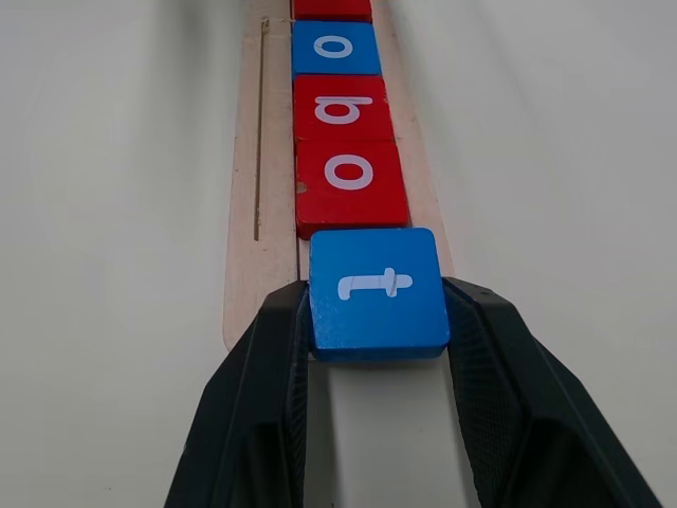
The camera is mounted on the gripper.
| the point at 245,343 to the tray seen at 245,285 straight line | 43 millimetres |
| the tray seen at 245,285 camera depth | 113 millimetres |
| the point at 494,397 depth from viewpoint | 67 millimetres |
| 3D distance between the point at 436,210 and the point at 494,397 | 70 millimetres |
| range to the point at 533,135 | 153 millimetres |
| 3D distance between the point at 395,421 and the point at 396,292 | 34 millimetres |
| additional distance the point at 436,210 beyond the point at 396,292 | 34 millimetres |
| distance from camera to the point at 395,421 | 102 millimetres |
